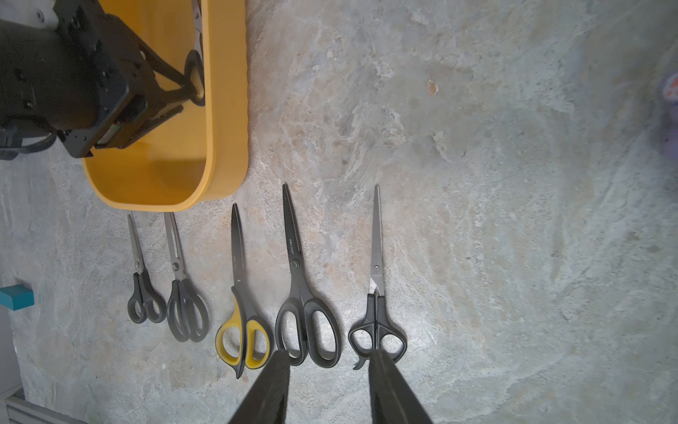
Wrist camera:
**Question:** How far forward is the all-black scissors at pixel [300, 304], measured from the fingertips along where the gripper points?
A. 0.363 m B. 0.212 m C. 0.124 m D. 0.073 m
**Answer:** C

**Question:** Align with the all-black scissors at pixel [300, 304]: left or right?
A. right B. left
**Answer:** B

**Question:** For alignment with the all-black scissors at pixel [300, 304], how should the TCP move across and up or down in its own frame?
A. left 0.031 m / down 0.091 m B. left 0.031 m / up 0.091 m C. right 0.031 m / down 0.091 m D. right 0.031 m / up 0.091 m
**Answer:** A

